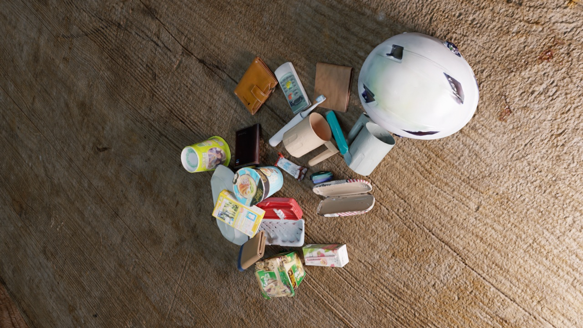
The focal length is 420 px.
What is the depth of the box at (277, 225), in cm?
122.4
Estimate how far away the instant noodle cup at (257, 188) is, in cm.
118.4
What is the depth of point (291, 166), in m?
1.162
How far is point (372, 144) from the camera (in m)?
0.971
